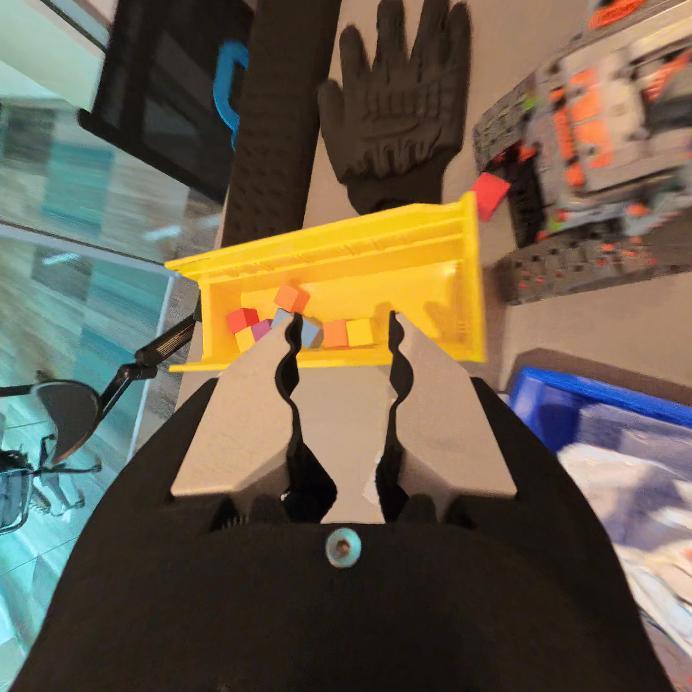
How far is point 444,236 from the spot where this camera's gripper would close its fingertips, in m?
0.134

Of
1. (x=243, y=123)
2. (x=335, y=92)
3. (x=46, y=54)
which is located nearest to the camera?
(x=335, y=92)

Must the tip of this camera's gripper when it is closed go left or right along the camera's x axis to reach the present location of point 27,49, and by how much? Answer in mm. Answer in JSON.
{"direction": "left", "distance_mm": 1620}

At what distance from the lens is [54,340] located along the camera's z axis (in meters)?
2.496

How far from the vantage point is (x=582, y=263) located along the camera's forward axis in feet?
0.618

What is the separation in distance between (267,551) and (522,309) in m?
0.278

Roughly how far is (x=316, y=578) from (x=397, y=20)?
1.373 feet

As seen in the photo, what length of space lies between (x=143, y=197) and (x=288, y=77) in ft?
7.628

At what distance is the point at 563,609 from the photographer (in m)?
0.043

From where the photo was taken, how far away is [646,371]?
22.6 cm

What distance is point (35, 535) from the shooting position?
8.485 feet

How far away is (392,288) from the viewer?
0.300 m

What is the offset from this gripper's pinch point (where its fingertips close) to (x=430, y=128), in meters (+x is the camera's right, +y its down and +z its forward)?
(0.078, -0.185, 0.115)

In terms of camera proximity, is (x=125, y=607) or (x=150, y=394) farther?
(x=150, y=394)

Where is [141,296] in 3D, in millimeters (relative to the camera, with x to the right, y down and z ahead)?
(-1457, -350, 2064)

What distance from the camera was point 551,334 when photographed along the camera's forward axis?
0.820 feet

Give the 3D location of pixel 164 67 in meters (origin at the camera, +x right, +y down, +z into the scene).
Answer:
(-0.410, -0.628, 0.654)

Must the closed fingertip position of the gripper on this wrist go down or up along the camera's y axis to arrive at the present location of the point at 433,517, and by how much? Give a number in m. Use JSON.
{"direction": "down", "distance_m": 0.049}

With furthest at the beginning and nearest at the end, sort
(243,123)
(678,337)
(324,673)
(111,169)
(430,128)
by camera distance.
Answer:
(111,169), (243,123), (430,128), (678,337), (324,673)

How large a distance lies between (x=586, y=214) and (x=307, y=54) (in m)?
0.342

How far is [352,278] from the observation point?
1.036ft

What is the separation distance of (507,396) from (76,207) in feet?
11.043

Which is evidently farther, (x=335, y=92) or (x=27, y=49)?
(x=27, y=49)

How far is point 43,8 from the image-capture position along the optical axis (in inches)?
46.69

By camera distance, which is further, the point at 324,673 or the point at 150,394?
the point at 150,394

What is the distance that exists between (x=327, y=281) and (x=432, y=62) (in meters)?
0.218

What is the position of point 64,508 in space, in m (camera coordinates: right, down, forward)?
(-2.287, 1.316, 2.358)
